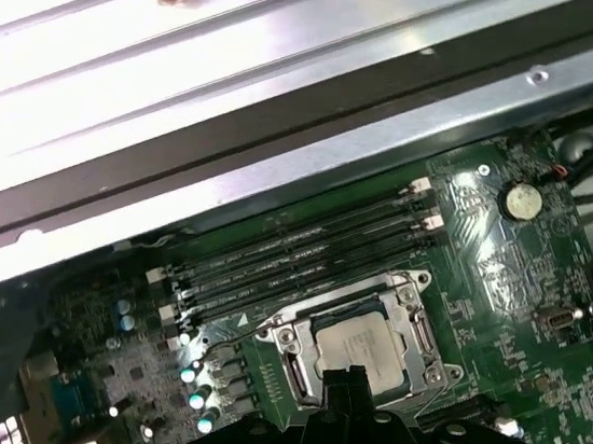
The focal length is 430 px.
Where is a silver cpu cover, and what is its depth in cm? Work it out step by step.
Pixel: (368, 323)
Edges: (286, 373), (429, 326)
Span in the image = √((429 - 286)² + (373 - 326)²) = 151 px
Real span ≈ 8.2 cm
Distance from the camera = focal length · real span / span in the image = 430 · 8.2 / 151 = 23.4 cm
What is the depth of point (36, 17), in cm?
26.2
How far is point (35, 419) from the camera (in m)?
0.209
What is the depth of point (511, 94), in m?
0.091
